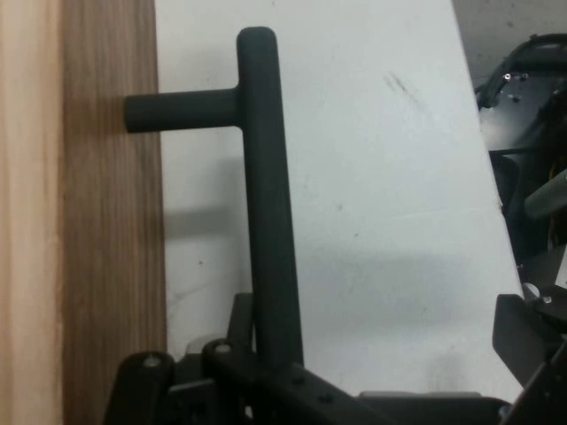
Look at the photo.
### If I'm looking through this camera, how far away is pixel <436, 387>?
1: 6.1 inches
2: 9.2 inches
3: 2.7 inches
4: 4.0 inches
2: 9.2 inches

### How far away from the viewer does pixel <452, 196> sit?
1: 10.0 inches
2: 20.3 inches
1: 10.0 inches

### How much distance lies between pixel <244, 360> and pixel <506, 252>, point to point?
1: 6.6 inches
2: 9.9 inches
1: 6.6 inches

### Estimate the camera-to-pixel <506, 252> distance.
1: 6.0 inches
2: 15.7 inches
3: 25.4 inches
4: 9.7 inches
4: 9.7 inches

